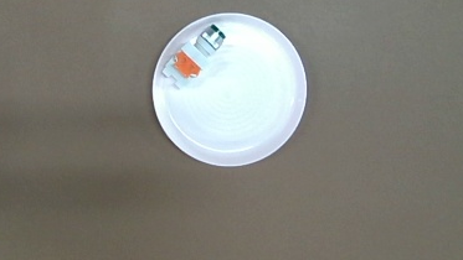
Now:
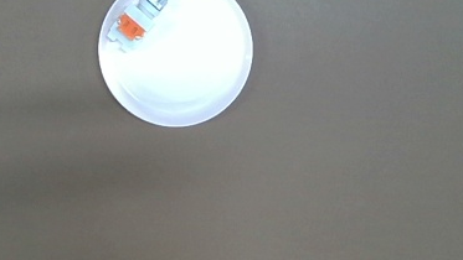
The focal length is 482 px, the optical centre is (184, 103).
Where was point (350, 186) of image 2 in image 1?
[397, 236]
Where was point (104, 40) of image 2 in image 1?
[159, 76]
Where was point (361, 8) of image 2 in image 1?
[417, 57]
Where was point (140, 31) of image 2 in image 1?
[196, 69]
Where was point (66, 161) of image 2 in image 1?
[111, 194]
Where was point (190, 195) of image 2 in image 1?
[234, 235]
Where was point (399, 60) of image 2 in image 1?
[452, 111]
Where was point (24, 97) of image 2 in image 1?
[74, 127]
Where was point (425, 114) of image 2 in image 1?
out of view
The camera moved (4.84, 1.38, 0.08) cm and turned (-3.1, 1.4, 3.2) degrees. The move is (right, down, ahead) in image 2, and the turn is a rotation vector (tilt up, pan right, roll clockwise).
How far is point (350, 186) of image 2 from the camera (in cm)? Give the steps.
Same point in image 1: (397, 236)
Lens distortion: small
Corrected for the turn = (397, 236) rotated by (3.1, -1.4, -3.2) degrees = (387, 196)
Disparity in x = 387 - 350 = 37 px
Pixels from centre = 387 - 184 = 203 px
Depth = (focal length · move right - pixels from centre · move ahead) / disparity = (482 · 4.84 - 203 · 0.08) / 37 = (2332.88 - 16.24) / 37 = 2316.64 / 37 = 62.6 cm
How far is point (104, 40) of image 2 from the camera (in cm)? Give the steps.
Same point in image 1: (159, 76)
Lens distortion: small
Corrected for the turn = (159, 76) rotated by (3.1, -1.4, -3.2) degrees = (145, 51)
Disparity in x = 145 - 104 = 41 px
Pixels from centre = 145 - 184 = -39 px
Depth = (focal length · move right - pixels from centre · move ahead) / disparity = (482 · 4.84 - (-39) · 0.08) / 41 = (2332.88 - (-3.12)) / 41 = 2336 / 41 = 57.0 cm
